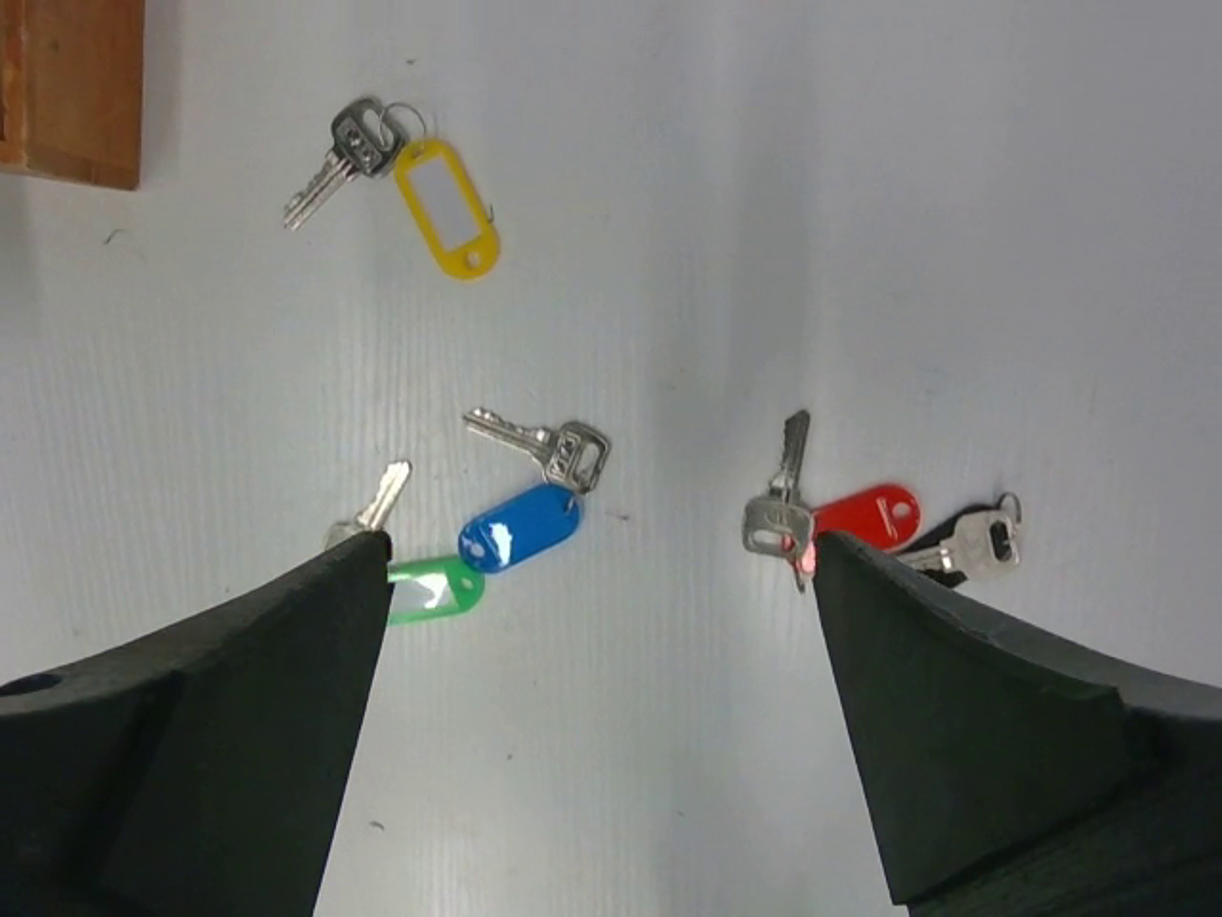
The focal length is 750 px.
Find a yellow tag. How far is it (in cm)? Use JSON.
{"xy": [434, 182], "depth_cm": 25.1}
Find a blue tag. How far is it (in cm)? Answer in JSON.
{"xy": [541, 516], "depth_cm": 26.7}
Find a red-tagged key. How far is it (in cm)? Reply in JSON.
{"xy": [881, 514], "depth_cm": 25.7}
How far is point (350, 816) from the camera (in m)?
0.305
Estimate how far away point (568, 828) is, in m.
0.297
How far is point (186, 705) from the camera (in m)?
0.077
